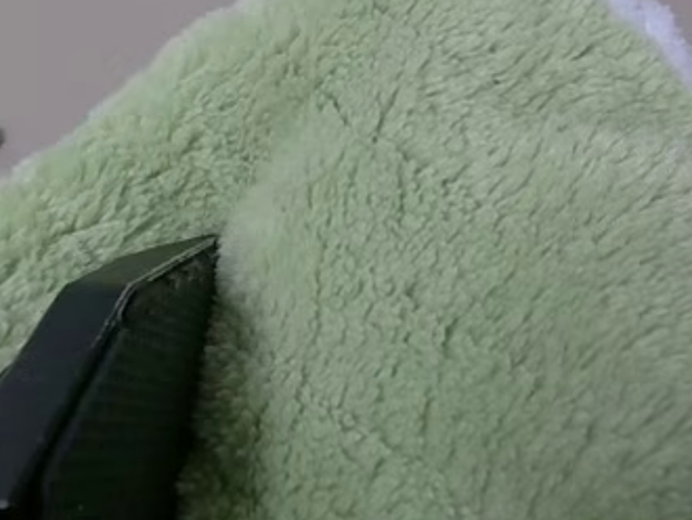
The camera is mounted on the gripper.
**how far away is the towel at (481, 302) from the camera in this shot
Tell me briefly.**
It's about 0.083m away.

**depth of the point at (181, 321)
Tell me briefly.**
Roughly 0.084m from the viewpoint.

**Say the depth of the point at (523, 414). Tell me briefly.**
0.077m or so.

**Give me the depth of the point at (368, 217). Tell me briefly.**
Around 0.091m.

